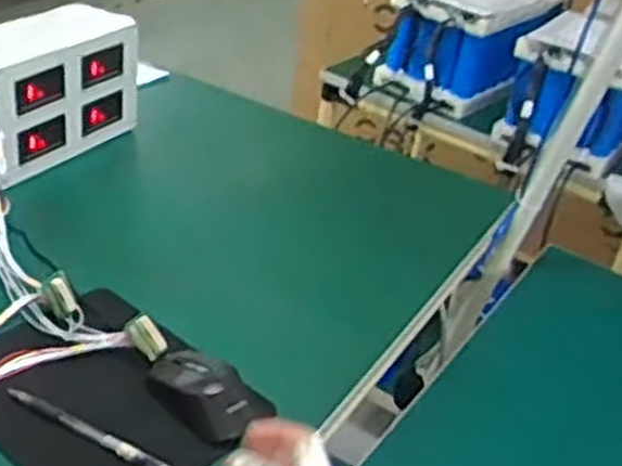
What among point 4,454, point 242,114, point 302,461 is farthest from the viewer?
point 242,114

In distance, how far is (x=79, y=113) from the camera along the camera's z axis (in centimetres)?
103.4

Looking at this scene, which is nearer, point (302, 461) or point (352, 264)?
point (302, 461)

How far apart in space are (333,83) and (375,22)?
66.6 cm

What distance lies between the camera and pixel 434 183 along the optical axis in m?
1.11

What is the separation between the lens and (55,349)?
2.473 ft

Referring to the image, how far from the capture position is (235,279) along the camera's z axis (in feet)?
3.24

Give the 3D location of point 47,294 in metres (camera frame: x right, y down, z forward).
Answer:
(-0.244, 0.057, 0.793)

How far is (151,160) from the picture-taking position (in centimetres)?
110.7

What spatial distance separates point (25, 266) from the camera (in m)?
0.86

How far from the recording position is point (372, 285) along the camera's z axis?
3.306 ft

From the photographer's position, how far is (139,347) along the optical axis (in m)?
0.75

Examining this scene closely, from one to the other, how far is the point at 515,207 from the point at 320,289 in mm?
273

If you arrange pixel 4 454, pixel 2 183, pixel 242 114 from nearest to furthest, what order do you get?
pixel 4 454 < pixel 2 183 < pixel 242 114

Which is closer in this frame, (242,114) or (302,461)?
(302,461)

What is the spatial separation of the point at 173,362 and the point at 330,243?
0.34m

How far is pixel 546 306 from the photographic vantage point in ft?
3.85

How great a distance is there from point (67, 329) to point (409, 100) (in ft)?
2.68

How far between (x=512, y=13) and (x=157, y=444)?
0.91m

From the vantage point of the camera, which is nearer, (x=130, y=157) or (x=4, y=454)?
(x=4, y=454)

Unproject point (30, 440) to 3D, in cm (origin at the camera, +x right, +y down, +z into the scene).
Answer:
(-22.0, 16.3, 67.0)

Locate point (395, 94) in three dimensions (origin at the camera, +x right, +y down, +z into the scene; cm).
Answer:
(13.7, -22.6, 143.0)

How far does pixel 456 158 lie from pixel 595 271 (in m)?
0.33
